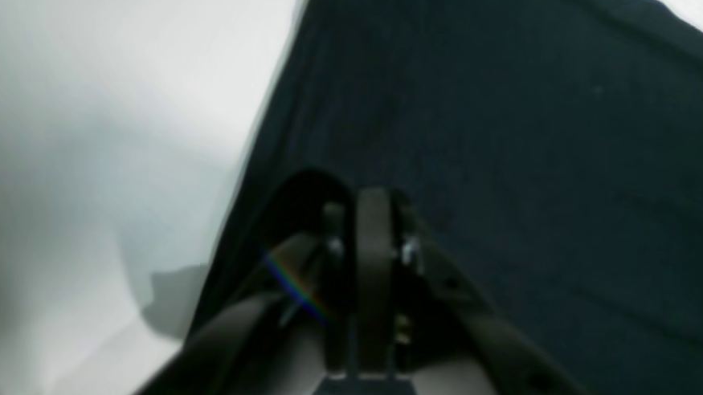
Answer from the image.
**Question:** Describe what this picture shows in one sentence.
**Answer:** A blurry close-up shows a dark gripper at the bottom of the view, over a large dark navy cloth lying on a pale surface.

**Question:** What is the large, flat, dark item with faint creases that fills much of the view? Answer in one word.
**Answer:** Cloth

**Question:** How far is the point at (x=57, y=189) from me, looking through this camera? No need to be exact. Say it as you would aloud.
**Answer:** eight inches

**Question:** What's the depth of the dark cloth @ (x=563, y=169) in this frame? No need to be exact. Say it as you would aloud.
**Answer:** ten inches

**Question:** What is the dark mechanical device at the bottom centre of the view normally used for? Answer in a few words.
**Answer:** Grasping and holding objects

